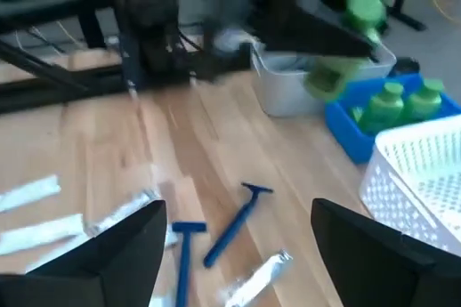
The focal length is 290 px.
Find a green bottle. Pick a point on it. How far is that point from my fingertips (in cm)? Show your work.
Where the fingertips would meet: pixel (245, 210), depth: about 10.9 cm
Green bottle: pixel (382, 114), depth: about 34.1 cm
Forward = object depth - fingertip depth = 34.1 - 10.9 = 23.2 cm
Right of the fingertips: about 18.4 cm
Down from the fingertips: about -7.3 cm
Distance = sqrt(forward^2 + right^2 + down^2) = sqrt(23.2^2 + 18.4^2 + (-7.3)^2) = 30.5 cm
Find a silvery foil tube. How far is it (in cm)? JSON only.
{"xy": [273, 267], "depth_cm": 28.1}
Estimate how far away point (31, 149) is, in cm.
41.6
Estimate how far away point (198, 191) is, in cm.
35.9
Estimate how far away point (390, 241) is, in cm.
7.1
